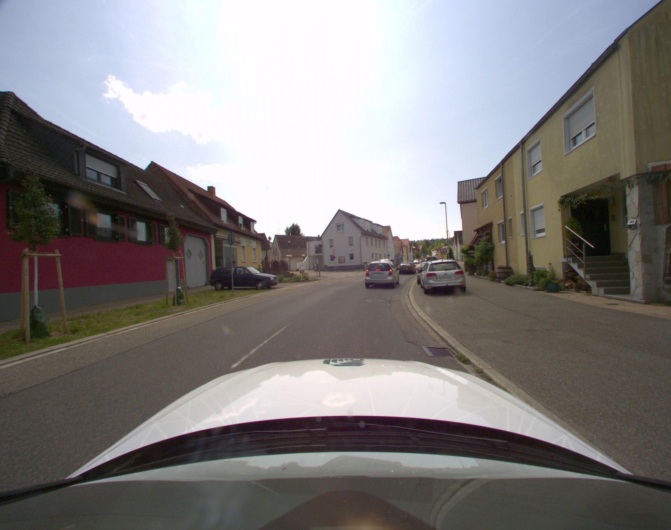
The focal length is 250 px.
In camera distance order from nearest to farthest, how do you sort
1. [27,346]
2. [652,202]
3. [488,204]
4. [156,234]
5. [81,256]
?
[27,346] < [652,202] < [81,256] < [156,234] < [488,204]

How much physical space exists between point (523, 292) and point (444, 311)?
446cm

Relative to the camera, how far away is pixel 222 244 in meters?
26.1

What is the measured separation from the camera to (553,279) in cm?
927

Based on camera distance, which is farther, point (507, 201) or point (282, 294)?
point (507, 201)

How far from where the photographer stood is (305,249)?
69.1 meters

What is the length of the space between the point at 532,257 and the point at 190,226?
18.9 metres

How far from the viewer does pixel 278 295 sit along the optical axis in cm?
1211

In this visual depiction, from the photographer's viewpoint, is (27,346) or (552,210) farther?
(552,210)

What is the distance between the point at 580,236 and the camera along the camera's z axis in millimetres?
9113

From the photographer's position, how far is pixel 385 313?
762 cm

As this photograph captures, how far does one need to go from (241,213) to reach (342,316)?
22.8 m

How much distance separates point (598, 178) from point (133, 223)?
1857 cm

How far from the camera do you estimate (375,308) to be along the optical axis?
840 cm

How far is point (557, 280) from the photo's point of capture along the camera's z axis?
29.6 ft

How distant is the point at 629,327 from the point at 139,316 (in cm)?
1192

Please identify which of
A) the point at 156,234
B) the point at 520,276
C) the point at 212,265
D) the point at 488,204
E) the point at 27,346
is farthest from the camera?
the point at 212,265

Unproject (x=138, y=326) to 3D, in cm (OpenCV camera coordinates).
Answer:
(-514, 159, 639)

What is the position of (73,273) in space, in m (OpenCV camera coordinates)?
(-10.11, 0.39, 9.50)

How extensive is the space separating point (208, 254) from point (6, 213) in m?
12.1

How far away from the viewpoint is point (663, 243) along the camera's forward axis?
6.07 meters

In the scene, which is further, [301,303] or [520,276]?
[520,276]

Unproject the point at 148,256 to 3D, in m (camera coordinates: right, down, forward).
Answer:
(-10.20, -0.38, 13.34)
